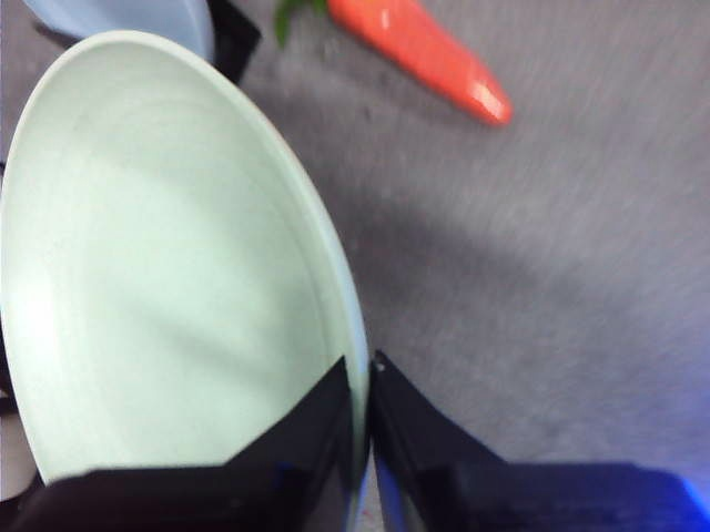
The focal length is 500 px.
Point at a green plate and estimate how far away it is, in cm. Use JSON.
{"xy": [181, 299], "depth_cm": 19.2}
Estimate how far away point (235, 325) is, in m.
0.179
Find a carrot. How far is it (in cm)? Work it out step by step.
Pixel: (397, 27)
Edges: (410, 72), (441, 28)
Size in the image = √((441 − 410)² + (72 − 28)²) = 54 px
Real size ≈ 3.0 cm
Depth = focal length × real size ÷ size in the image = 500 × 3.0 ÷ 54 = 27.8 cm
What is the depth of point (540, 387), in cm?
26.8
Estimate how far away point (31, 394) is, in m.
0.219
